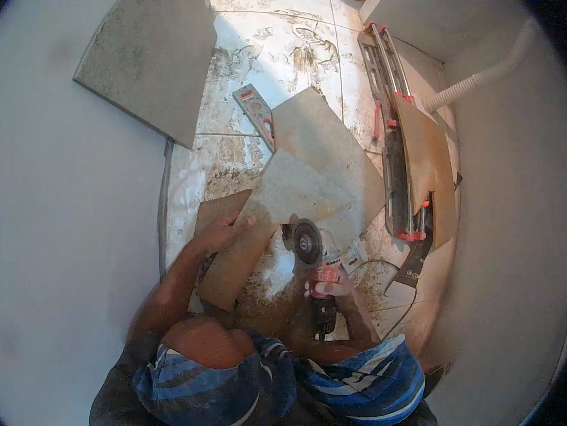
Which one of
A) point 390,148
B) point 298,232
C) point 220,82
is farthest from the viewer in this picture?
point 390,148

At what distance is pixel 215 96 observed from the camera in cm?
51.9

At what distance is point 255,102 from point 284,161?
18.2 centimetres

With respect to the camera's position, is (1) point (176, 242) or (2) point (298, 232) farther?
(1) point (176, 242)

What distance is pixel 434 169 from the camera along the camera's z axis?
52.7 centimetres

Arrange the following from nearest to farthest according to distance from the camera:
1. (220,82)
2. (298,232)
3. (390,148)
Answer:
(298,232)
(220,82)
(390,148)

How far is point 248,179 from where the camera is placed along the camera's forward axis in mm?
542

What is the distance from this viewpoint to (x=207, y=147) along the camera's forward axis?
0.522 meters

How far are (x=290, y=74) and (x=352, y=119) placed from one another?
22.5 cm

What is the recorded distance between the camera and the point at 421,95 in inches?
24.77

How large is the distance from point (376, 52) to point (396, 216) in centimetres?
58.0

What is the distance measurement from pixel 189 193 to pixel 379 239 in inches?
21.91

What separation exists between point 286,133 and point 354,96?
277mm

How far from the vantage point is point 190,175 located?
20.34 inches

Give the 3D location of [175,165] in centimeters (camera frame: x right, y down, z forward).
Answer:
(-27.8, -12.3, 50.7)

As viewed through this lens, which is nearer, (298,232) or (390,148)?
(298,232)

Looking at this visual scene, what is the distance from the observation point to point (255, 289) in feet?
1.832

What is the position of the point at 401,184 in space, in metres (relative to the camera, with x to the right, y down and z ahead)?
(0.376, -0.091, 0.618)

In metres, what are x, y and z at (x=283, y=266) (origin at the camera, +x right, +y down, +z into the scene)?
(0.000, 0.142, 0.570)

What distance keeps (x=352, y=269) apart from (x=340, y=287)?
169 millimetres

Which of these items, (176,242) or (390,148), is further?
(390,148)

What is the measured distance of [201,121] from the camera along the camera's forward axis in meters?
0.518

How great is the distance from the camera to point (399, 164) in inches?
24.05
